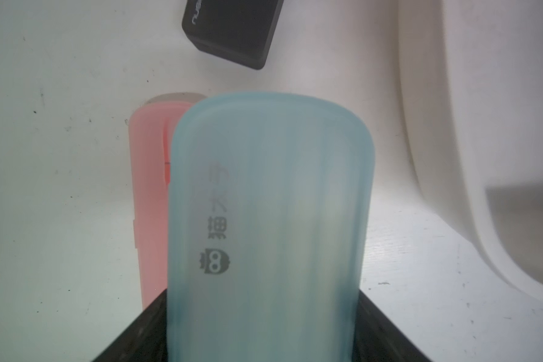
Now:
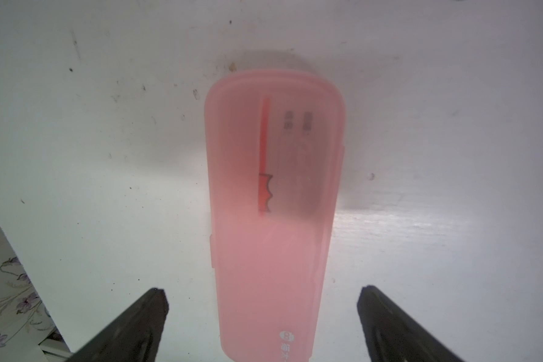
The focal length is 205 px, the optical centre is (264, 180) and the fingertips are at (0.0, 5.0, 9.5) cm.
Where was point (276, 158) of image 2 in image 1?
[175, 151]
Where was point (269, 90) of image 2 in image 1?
[169, 113]
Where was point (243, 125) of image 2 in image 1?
[154, 134]
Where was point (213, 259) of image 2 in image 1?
[136, 242]
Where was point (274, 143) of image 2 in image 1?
[172, 142]
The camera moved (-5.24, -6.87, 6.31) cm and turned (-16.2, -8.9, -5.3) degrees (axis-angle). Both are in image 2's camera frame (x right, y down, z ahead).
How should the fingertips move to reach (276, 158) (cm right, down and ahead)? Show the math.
In image 1: (175, 151)
Lens distortion: small
With the camera's turn undone = (175, 151) rotated by (16.2, 8.9, 5.3) degrees = (211, 84)
Parallax in y = 84 - 158 = -74 px
Pixels from centre = 84 - 180 = -96 px
Depth = (focal length * move down - pixels from centre * move ahead) / parallax = (205 * (-6.87) - (-96) * 6.31) / (-74) = (-1408.35 - (-605.76)) / (-74) = -802.59 / (-74) = 10.8 cm
Right of the camera = (x - centre x) * depth / focal length = (276 - 264) * 10.8 / 205 = 0.6 cm
Down from the camera = (y - centre y) * depth / focal length = (158 - 180) * 10.8 / 205 = -1.2 cm
Offset = (right, down, depth) - fingertips = (0.6, -1.2, 10.8) - (0.0, 5.0, 9.5) = (0.6, -6.2, 1.3) cm
Is that point where the fingertips would close? no
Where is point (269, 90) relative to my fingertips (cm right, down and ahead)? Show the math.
In image 1: (169, 113)
Lens distortion: small
With the camera's turn undone = (169, 113) rotated by (16.2, 8.9, 5.3) degrees = (204, 39)
Parallax in x = 204 - 269 = -65 px
Pixels from centre = 204 - 264 = -60 px
Depth = (focal length * move right - pixels from centre * move ahead) / parallax = (205 * (-5.24) - (-60) * 6.31) / (-65) = (-1074.2 - (-378.6)) / (-65) = -695.6 / (-65) = 10.7 cm
Right of the camera ≈ 0.3 cm
Down from the camera ≈ -4.4 cm
Offset = (right, down, depth) - fingertips = (0.3, -4.4, 10.7) - (0.0, 5.0, 9.5) = (0.3, -9.4, 1.2) cm
Is that point where the fingertips would close? no
